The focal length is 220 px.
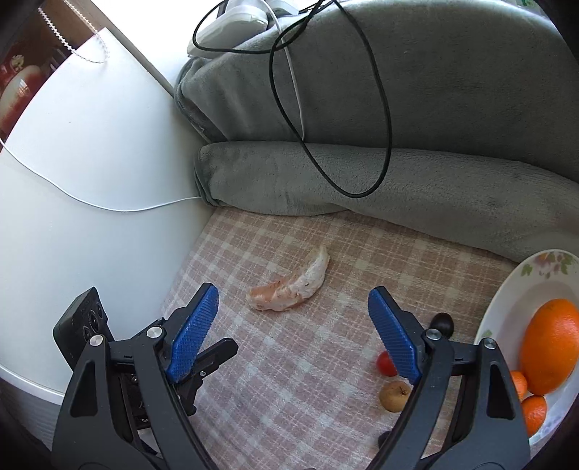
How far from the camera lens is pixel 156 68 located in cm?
23.6

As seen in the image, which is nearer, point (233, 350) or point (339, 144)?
point (233, 350)

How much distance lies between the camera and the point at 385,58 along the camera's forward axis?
0.375ft

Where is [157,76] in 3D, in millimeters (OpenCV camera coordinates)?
(-213, -244, 247)

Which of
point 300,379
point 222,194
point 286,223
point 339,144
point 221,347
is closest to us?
point 221,347

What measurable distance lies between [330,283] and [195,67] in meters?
0.339

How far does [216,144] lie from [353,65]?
24.5 cm

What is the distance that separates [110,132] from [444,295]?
45.7 centimetres

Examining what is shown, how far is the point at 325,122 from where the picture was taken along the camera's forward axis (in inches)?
8.26

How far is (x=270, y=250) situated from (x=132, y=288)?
0.260 metres

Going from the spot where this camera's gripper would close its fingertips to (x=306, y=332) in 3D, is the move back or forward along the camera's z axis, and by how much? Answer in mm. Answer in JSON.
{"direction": "forward", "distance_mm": 77}

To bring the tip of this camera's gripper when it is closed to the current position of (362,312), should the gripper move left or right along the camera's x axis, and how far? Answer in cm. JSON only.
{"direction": "right", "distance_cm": 6.7}

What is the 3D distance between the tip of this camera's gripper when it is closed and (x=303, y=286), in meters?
0.087

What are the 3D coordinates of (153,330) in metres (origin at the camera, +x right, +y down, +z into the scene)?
(-0.054, 0.041, 0.069)

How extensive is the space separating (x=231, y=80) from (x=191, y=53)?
0.103 m

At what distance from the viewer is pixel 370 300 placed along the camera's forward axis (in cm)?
10.9

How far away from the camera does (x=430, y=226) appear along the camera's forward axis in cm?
17.7

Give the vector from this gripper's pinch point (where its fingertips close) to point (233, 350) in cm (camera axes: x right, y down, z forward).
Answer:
(-4.8, 6.5, 3.1)

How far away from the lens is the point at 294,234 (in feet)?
0.902

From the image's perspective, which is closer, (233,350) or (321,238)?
(233,350)

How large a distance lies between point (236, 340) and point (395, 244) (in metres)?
0.207

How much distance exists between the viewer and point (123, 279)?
28.9cm

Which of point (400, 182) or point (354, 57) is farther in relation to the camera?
point (400, 182)

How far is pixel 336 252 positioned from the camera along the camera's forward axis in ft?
0.771

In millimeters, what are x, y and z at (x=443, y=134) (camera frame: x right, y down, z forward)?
(129, -79, 143)

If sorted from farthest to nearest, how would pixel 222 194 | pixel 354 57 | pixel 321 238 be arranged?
pixel 222 194
pixel 321 238
pixel 354 57

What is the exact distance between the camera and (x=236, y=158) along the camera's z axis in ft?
1.000
